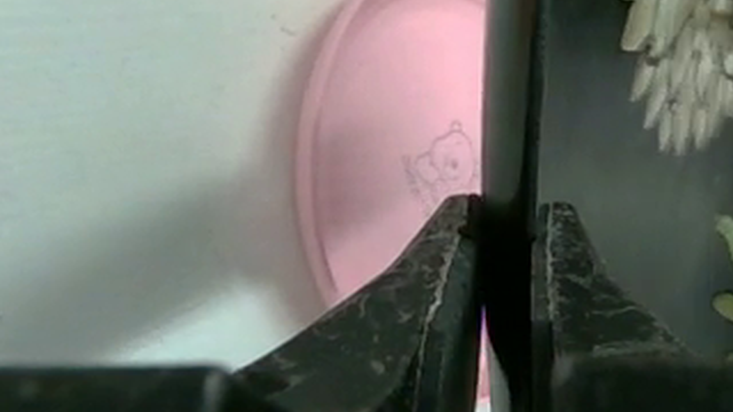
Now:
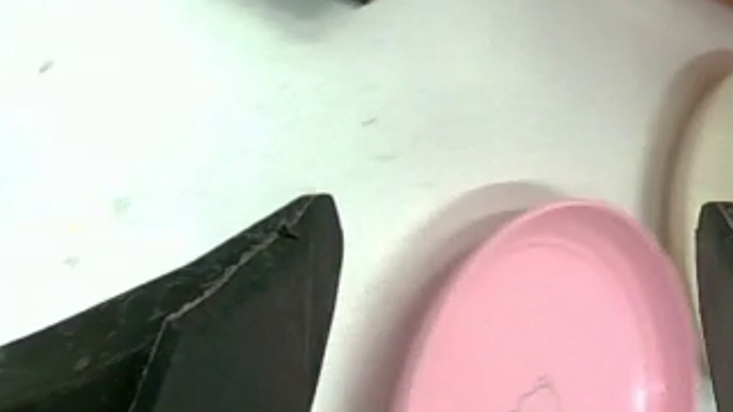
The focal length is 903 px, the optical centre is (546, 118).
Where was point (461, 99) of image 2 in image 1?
out of view
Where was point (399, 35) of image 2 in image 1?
out of view
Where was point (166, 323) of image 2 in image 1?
on the gripper
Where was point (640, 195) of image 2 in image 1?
out of view
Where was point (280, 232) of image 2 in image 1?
on the gripper
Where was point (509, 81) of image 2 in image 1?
out of view
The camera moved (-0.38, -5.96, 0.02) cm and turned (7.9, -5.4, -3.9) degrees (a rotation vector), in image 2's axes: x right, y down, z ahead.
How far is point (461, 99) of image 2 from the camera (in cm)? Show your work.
In image 1: out of view, so can't triangulate
Estimated depth ≈ 37.6 cm
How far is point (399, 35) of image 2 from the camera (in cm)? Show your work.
In image 1: out of view, so can't triangulate
Estimated depth ≈ 35.1 cm
